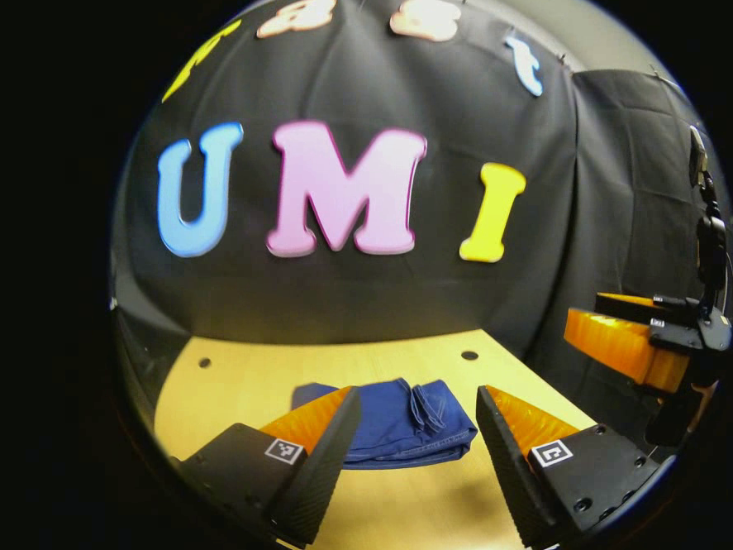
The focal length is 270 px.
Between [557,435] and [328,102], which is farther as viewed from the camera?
[328,102]

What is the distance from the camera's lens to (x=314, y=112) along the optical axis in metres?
0.429

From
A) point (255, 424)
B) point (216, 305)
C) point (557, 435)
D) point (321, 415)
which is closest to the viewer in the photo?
point (557, 435)

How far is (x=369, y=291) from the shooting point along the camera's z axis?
63.6 centimetres

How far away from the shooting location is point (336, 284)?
611mm

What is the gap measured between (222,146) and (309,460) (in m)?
0.587

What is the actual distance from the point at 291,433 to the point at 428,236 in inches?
23.08

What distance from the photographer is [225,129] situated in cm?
40.6

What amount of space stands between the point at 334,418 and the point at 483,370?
56.7cm

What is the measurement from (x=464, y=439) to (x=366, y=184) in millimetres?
564

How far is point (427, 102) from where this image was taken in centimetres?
47.8

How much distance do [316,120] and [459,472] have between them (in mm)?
767

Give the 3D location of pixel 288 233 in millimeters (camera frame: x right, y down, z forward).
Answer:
(-163, -94, 524)

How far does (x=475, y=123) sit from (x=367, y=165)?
12.42 inches

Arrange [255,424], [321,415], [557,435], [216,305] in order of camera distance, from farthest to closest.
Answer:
1. [216,305]
2. [255,424]
3. [321,415]
4. [557,435]

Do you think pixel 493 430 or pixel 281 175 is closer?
pixel 493 430

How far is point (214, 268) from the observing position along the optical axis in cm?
53.9

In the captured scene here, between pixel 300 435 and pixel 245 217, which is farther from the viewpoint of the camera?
pixel 245 217

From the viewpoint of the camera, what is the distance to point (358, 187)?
514 millimetres

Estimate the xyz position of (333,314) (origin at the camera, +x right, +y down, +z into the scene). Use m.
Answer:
(-0.084, 0.110, 0.641)

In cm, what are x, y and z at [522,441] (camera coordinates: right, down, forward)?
(5.3, 7.1, 6.6)

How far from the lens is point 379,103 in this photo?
0.450m

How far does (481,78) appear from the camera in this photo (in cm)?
46.6
